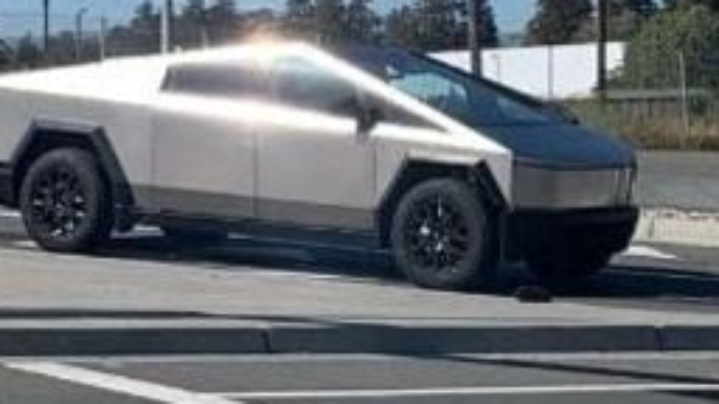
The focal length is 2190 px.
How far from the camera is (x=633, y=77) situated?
62165mm

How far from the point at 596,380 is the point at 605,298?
433 cm

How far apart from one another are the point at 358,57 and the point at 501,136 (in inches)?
53.1

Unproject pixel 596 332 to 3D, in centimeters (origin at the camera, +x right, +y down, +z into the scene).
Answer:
(146, 80, 1361)

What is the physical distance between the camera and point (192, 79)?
16809 millimetres

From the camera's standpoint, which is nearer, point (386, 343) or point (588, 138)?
point (386, 343)

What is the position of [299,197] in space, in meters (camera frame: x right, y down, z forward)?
(-0.45, -0.03, 16.37)

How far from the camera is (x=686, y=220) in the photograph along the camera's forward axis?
74.0ft

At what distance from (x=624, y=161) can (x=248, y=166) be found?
9.18ft

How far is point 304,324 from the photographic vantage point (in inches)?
509

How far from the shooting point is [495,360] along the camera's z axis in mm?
12768

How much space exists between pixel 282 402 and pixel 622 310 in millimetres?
5163

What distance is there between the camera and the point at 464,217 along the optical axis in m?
15.8

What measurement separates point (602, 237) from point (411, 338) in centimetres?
362

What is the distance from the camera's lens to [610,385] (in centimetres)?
1184

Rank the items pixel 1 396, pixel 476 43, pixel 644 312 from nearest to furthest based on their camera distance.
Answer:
1. pixel 1 396
2. pixel 644 312
3. pixel 476 43

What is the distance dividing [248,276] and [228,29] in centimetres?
2849

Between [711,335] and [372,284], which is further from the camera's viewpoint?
[372,284]

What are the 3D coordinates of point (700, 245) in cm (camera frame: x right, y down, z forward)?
(335, 43, 2180)

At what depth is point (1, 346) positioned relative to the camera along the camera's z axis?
1193 cm

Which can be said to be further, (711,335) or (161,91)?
(161,91)

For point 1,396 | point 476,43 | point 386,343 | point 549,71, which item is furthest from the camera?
point 549,71

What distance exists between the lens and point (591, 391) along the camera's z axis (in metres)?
11.6
